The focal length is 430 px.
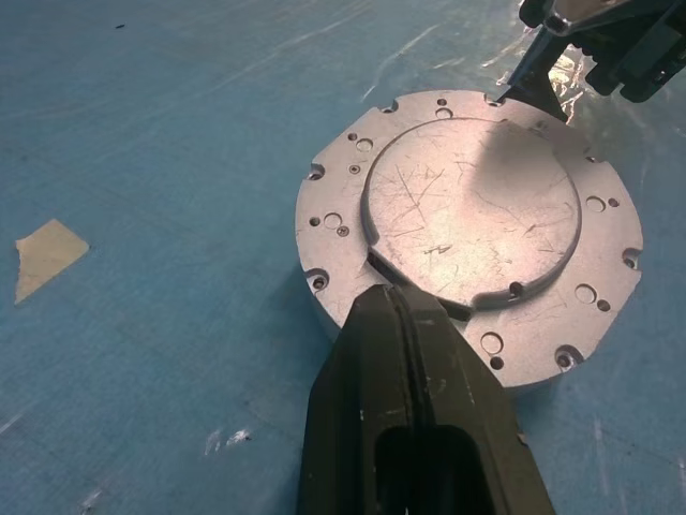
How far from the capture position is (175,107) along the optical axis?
0.704ft

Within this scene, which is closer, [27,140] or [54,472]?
[54,472]

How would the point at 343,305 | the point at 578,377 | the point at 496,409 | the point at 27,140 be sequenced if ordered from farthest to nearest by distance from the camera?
the point at 27,140
the point at 578,377
the point at 343,305
the point at 496,409

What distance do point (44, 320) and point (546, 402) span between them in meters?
0.161

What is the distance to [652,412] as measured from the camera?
12.8cm

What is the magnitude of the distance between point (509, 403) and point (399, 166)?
7.9cm

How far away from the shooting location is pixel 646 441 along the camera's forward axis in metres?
0.123

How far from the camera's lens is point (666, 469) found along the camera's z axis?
0.388 feet

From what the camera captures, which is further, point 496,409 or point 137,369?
point 137,369

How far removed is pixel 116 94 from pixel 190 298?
147 mm

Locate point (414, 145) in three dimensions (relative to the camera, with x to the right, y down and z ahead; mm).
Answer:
(21, -35, 129)

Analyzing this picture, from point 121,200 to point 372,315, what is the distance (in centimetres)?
13.7

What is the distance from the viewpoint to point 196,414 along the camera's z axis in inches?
4.62

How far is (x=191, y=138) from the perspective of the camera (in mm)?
198

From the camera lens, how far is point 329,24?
0.293 metres

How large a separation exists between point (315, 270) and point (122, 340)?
6.9 cm

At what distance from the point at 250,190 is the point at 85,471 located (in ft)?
0.370

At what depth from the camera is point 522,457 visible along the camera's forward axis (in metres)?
0.056

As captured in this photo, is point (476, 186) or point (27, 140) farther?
point (27, 140)

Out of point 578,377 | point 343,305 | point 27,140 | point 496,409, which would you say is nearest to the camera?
point 496,409

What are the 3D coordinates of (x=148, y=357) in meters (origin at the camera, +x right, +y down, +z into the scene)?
(-0.061, 0.030, 0.127)

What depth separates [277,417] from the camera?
0.118 meters

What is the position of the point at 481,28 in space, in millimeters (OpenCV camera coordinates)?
(97, -167, 301)
